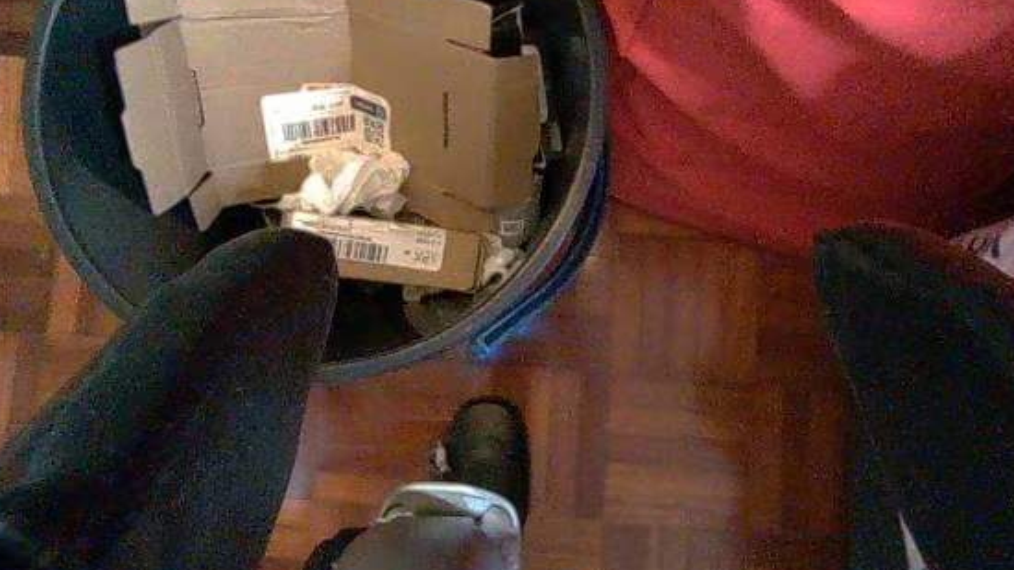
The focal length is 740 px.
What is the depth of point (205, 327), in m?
0.070
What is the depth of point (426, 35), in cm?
45.4
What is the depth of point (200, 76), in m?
0.465
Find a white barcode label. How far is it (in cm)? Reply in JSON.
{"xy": [321, 117], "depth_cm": 50.9}
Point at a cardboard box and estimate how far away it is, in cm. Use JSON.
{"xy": [373, 249], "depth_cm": 47.6}
